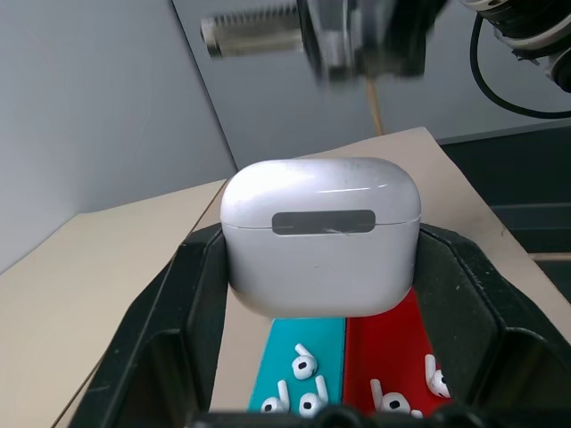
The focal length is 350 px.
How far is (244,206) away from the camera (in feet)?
0.275

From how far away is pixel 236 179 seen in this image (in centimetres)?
8.8

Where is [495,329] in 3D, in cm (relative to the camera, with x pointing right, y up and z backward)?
(3.6, -2.0, -5.9)

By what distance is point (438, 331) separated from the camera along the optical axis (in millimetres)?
77

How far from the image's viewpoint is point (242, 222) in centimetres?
8.5

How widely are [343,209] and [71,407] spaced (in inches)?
12.47

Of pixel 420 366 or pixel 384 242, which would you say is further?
pixel 420 366

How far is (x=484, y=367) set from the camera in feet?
0.204

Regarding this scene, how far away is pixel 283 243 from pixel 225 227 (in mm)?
15

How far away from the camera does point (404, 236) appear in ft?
0.279

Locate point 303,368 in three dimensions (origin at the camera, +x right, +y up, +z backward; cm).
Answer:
(1.3, -10.3, -23.5)

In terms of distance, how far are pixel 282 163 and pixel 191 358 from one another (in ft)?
0.162

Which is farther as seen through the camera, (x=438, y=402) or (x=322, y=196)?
(x=438, y=402)

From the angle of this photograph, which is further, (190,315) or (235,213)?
(235,213)

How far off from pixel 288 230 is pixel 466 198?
36.0 cm

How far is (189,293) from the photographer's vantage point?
6.4 cm

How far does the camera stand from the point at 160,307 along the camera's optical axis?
2.49 inches
